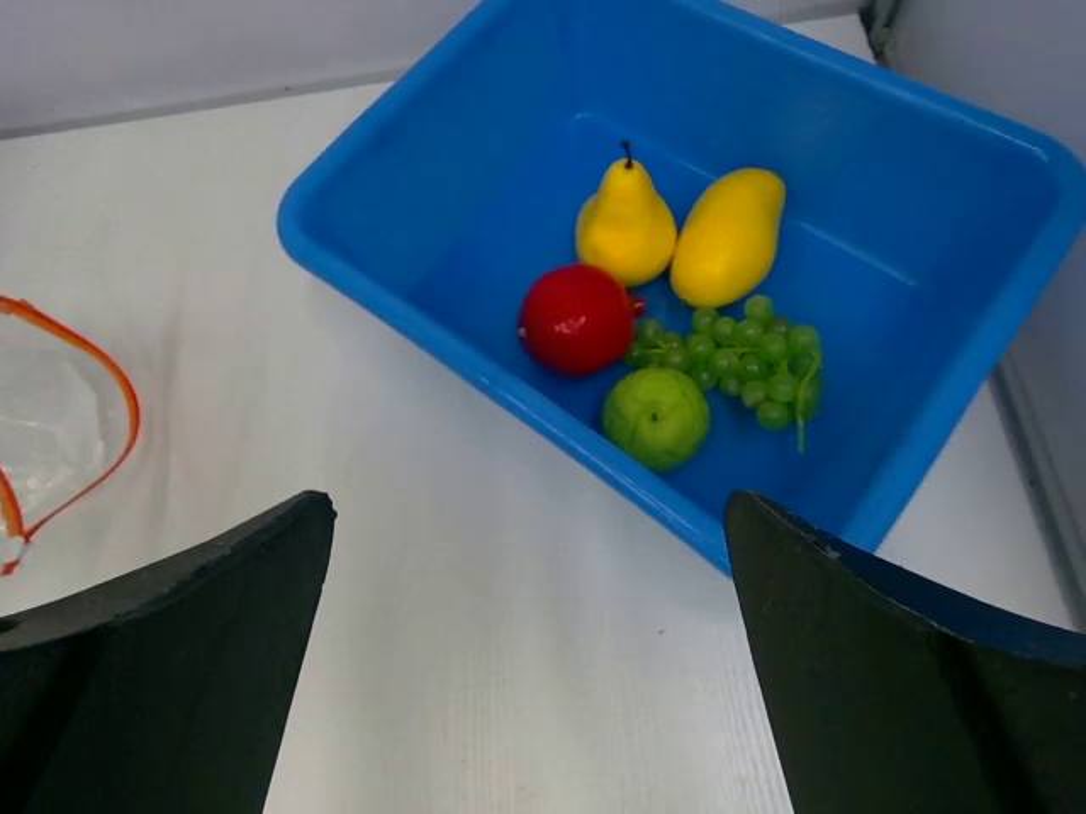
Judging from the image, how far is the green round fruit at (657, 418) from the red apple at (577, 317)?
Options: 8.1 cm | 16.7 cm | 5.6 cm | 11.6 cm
8.1 cm
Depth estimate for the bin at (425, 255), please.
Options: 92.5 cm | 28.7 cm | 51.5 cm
51.5 cm
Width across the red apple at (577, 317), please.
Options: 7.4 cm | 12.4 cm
7.4 cm
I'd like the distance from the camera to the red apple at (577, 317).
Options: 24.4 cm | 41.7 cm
41.7 cm
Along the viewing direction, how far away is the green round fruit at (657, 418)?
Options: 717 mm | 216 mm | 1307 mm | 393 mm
393 mm
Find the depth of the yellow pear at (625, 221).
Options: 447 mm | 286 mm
447 mm
